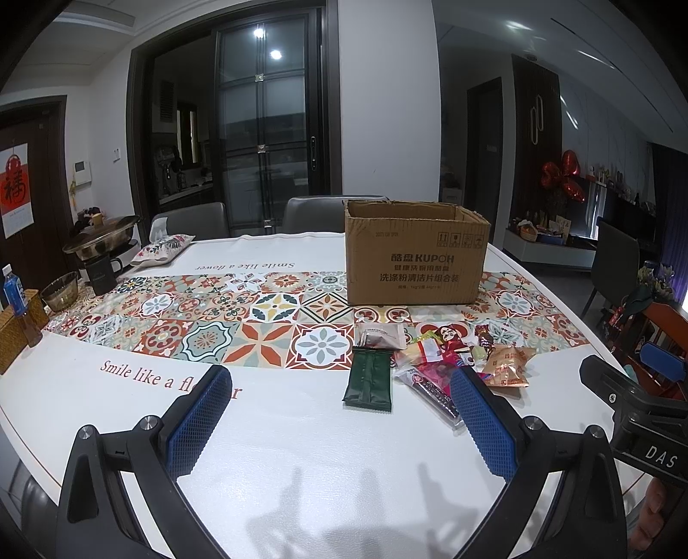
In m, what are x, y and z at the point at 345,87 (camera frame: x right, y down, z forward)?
(0.024, -1.153, 1.160)

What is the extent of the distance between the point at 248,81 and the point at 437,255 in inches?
66.10

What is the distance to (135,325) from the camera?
15.40 inches

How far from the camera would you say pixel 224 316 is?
42.3 centimetres

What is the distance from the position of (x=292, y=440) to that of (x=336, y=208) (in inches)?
29.74

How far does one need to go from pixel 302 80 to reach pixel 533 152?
219.6 cm

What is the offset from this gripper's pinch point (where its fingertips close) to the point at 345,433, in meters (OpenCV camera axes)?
(0.005, 0.106, 0.107)

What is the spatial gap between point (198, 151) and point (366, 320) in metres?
4.011

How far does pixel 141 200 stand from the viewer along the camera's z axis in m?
1.465

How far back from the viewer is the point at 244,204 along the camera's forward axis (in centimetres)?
162.1

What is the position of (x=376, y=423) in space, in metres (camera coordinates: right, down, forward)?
(0.037, 0.134, 0.246)

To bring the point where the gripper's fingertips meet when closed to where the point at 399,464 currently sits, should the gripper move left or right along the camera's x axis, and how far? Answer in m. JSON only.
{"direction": "right", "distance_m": 0.054}

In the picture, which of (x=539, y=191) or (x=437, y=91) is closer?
(x=437, y=91)

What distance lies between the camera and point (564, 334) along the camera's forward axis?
0.336 m

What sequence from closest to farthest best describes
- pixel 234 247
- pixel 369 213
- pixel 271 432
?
pixel 271 432
pixel 369 213
pixel 234 247

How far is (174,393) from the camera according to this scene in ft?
0.881

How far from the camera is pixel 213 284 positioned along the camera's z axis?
53.3cm

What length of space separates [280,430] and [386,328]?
0.623 feet

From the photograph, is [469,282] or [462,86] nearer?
[469,282]

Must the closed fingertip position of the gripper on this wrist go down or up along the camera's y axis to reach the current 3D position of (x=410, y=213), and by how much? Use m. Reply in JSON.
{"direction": "up", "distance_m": 0.190}

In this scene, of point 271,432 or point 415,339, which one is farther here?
point 415,339

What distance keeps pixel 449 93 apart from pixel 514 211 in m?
2.135

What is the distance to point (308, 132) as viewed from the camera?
137.0cm

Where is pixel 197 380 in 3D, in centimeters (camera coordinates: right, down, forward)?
(-18.5, 11.3, 29.2)

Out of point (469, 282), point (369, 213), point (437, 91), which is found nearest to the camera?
point (469, 282)

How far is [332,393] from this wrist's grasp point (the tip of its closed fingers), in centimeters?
17.3

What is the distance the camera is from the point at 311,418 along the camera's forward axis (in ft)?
0.834
